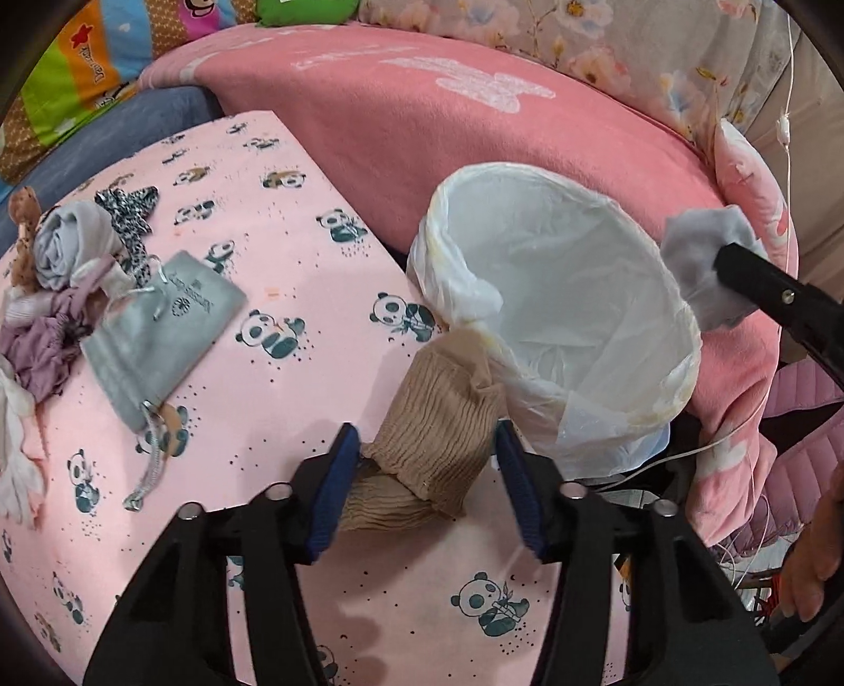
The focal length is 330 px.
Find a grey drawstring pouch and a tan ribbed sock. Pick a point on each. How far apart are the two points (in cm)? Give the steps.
Grey drawstring pouch: pixel (159, 327), depth ≈ 12.8 cm
Tan ribbed sock: pixel (438, 417), depth ≈ 11.8 cm
Difference in the image plane ≈ 15.1 cm
Depth difference = 12.8 − 11.8 = 1.0 cm
Total distance = √(difference in the image plane² + depth difference²) = √(15.1² + 1.0²) = 15.1 cm
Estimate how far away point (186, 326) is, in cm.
13.4
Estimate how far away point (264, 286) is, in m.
0.160
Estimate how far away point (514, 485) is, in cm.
9.2
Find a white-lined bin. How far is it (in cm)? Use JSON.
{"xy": [559, 317], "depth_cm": 37.5}
